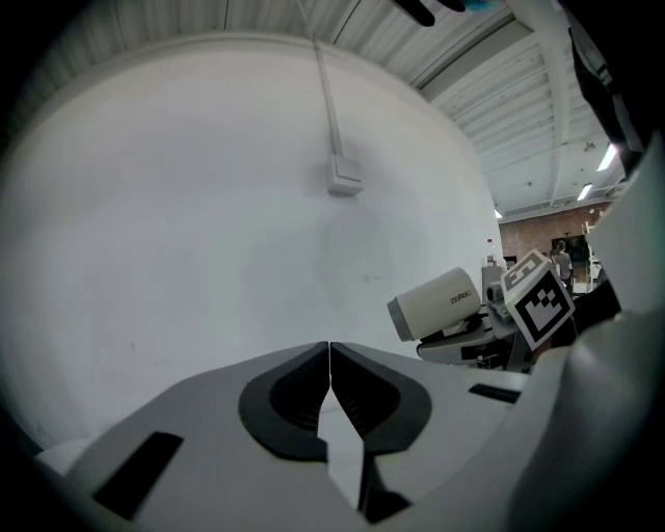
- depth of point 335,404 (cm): 34.2
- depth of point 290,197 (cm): 32.6
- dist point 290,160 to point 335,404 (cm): 64.0
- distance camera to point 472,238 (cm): 71.7
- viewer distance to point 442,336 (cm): 16.9
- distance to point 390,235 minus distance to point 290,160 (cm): 10.6
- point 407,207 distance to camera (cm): 48.1
